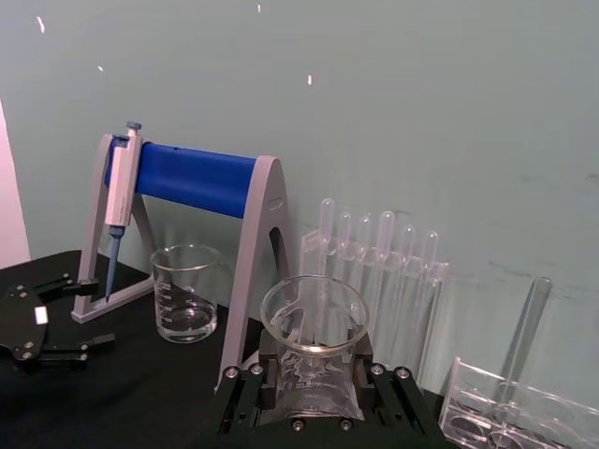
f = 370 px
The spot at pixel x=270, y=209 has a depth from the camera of 411 mm.
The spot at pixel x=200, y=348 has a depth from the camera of 509 mm.
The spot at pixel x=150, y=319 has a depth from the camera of 567 mm.
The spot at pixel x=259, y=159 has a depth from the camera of 401 mm.
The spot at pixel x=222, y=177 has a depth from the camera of 429 mm.
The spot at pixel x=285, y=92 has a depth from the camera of 467 mm.
